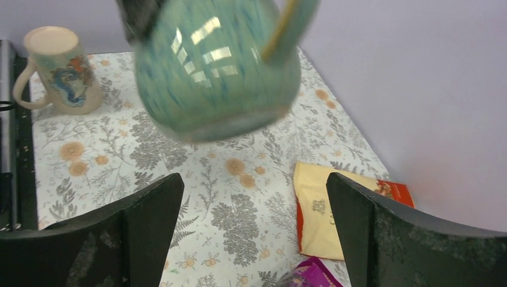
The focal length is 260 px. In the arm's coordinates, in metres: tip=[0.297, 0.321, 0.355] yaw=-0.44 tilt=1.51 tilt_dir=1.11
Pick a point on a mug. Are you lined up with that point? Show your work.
Mug: at (218, 66)
Where the gripper would land if lowered vertically: (201, 279)
Offset right in the picture ~ -0.031 m (measured parallel to the ground, though from here the point appears right of the landing spot)
Offset up in the picture ~ 0.035 m
Picture right, in the arm's axes = (cos(yaw), sin(yaw)) = (cos(-0.44), sin(-0.44)) = (0.905, -0.426)
Picture up, in the arm's axes = (-sin(yaw), cos(yaw)) = (0.426, 0.905)
Move = offset right * picture right + offset up * picture up = -0.031 * (0.905, -0.426) + 0.035 * (0.426, 0.905) = (-0.013, 0.045) m
New position = tip + move = (0.297, 0.321) + (-0.013, 0.045) = (0.284, 0.366) m
Distance to move = sqrt((-0.013)**2 + 0.045**2) = 0.047 m
Lined up (within 0.02 m)? 0.047 >= 0.02, so no
